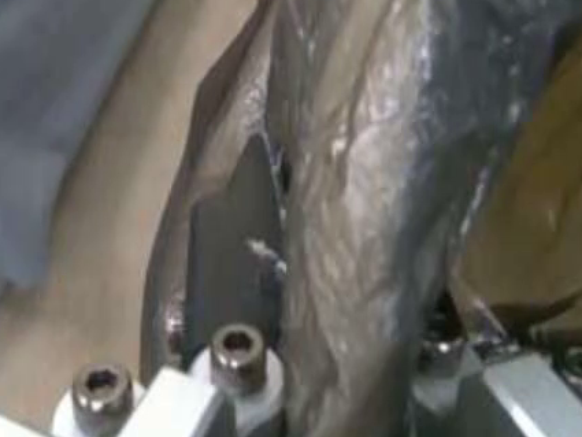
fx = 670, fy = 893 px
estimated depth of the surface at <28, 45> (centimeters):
49
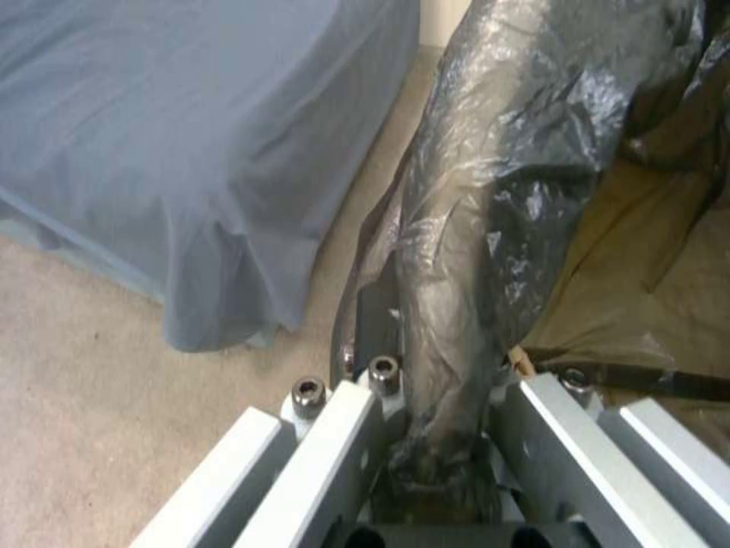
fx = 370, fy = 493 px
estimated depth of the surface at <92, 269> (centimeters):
71
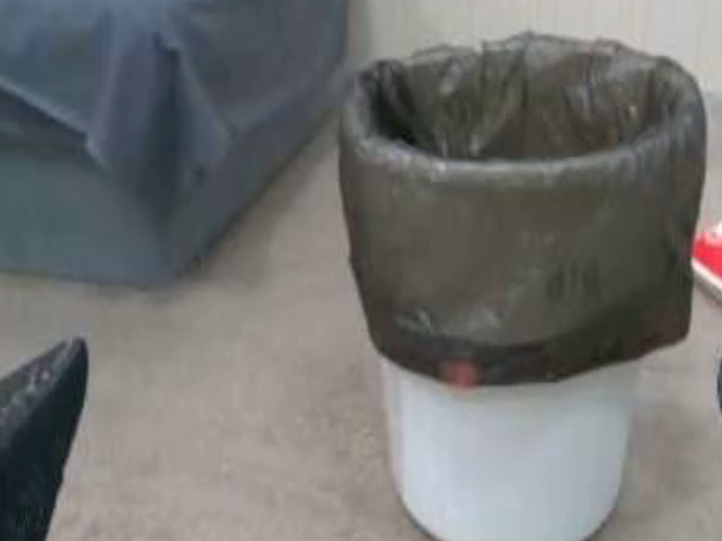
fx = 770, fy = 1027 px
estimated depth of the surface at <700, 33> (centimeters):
146
